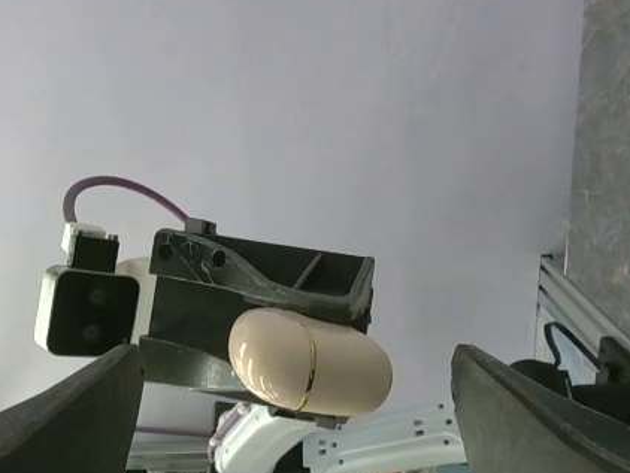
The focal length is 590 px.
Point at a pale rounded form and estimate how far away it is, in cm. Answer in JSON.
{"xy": [303, 364], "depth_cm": 15.6}
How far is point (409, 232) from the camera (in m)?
0.798
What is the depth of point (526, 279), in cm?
81.7
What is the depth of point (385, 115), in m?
0.745
